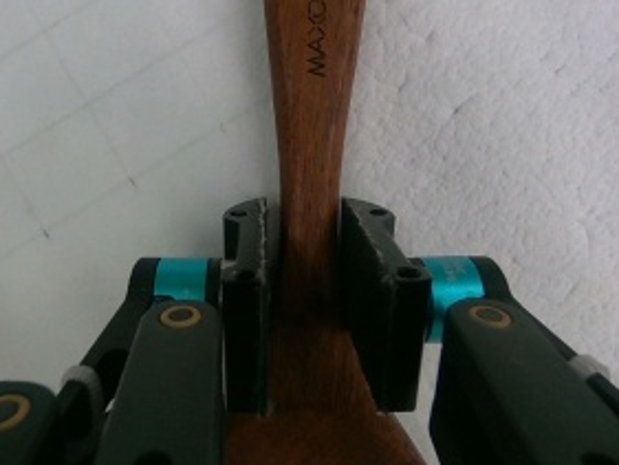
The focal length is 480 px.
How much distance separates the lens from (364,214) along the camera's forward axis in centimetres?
8.8

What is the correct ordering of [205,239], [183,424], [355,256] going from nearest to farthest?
1. [183,424]
2. [355,256]
3. [205,239]

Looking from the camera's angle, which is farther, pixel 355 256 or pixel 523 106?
pixel 523 106

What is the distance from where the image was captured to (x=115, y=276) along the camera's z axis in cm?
10.5

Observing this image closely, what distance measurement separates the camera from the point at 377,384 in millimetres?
76

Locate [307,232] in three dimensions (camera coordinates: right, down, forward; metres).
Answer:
(-0.001, 0.000, 0.092)

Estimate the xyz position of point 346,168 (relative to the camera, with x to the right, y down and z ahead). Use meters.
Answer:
(0.008, -0.014, 0.106)

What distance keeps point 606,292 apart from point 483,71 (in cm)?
5.6

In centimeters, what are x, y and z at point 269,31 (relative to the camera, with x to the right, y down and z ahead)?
(-0.8, -4.0, 9.3)

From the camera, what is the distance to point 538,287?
11.2 centimetres

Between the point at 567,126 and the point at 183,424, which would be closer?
the point at 183,424

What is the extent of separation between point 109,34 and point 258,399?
0.09m

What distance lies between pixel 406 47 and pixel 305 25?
3.0 centimetres

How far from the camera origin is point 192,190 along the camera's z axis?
0.10 metres

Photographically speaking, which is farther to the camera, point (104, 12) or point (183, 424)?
point (104, 12)

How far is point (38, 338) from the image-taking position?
4.09 inches

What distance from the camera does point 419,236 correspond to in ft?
0.36

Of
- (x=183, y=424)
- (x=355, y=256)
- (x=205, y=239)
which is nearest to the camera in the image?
(x=183, y=424)

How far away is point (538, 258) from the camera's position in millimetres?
112

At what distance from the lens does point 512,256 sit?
11.1cm

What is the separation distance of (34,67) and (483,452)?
0.11 m

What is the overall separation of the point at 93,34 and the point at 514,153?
0.10 m

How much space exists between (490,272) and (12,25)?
11.3 centimetres
